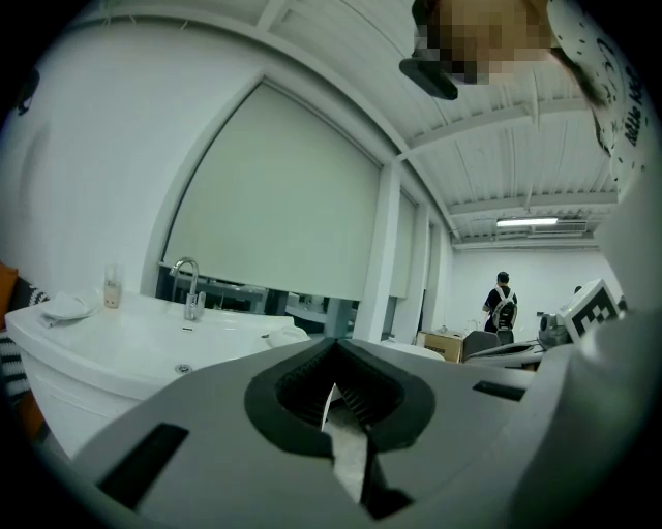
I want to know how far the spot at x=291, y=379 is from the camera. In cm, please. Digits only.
6.2
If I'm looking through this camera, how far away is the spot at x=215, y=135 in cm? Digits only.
57.2
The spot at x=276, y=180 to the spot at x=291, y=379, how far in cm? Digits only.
94.1
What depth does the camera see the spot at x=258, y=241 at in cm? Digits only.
76.5
